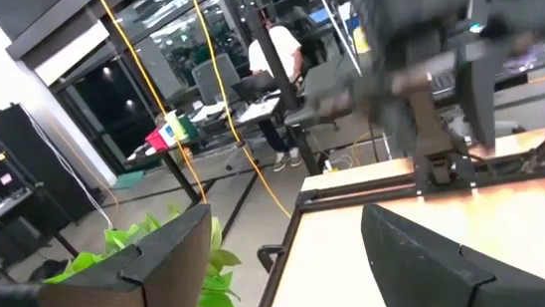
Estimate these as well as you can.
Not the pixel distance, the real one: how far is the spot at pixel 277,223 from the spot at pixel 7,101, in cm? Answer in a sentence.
A straight line from the spot at pixel 277,223 to the spot at pixel 7,101 would be 401 cm long.
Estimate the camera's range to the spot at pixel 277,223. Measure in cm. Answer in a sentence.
The range from the camera to the spot at pixel 277,223 is 270 cm.
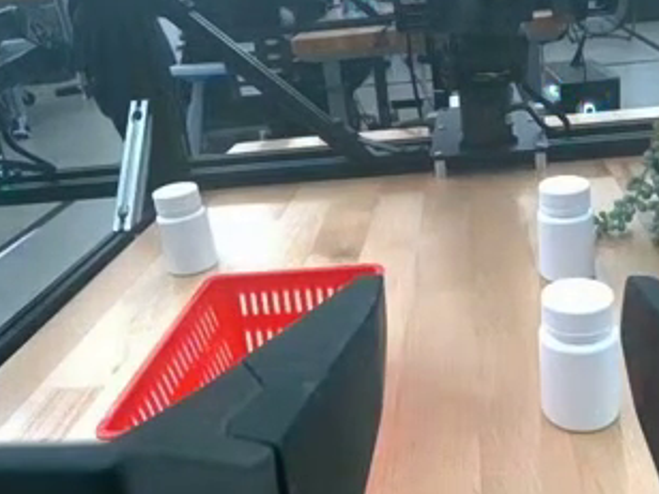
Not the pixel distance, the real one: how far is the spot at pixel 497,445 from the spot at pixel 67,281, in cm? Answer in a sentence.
A straight line from the spot at pixel 497,445 to the spot at pixel 67,281 would be 42 cm long.
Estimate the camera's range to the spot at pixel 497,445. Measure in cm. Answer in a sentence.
The range from the camera to the spot at pixel 497,445 is 35 cm.
